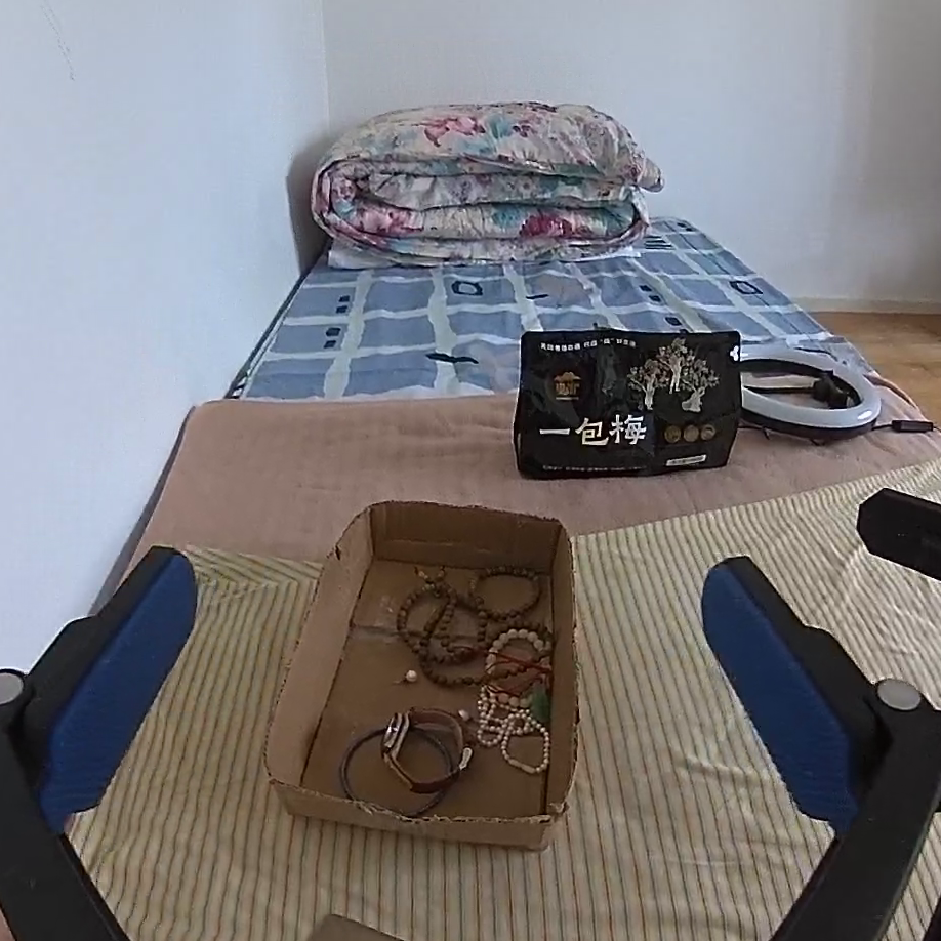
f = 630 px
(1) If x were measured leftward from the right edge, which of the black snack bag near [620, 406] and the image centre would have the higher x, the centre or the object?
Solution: the centre
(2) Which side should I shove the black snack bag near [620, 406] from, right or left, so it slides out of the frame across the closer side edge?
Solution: left
